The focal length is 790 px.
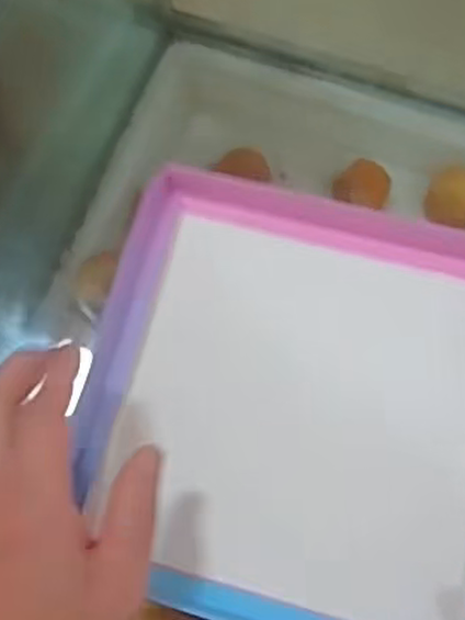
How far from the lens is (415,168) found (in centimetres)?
86.4

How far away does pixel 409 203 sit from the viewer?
2.807ft

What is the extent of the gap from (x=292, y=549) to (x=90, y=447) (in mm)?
116

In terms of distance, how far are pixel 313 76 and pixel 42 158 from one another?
328 millimetres

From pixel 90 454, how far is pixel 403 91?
627mm

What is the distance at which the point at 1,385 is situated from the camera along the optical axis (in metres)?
0.342

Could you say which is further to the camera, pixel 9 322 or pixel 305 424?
pixel 9 322

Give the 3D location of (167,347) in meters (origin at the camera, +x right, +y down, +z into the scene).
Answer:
(-0.036, 0.020, 0.431)

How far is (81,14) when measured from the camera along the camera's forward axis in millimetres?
795

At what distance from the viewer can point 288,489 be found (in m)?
0.423

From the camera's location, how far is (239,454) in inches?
16.73

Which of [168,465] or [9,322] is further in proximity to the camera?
[9,322]

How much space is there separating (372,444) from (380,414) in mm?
17

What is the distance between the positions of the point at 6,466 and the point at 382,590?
201 millimetres

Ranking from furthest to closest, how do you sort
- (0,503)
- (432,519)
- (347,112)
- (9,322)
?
(347,112), (9,322), (432,519), (0,503)

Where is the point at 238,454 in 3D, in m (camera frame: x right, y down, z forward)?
(0.003, 0.076, 0.425)

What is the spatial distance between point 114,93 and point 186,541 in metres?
0.584

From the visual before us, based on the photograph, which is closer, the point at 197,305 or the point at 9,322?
the point at 197,305

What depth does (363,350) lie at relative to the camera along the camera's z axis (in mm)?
432

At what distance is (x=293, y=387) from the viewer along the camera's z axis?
432 mm

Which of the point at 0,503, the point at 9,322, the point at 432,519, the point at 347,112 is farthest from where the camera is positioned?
the point at 347,112

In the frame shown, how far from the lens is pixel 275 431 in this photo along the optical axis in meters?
0.428

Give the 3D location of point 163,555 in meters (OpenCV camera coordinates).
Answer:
(-0.035, 0.123, 0.405)
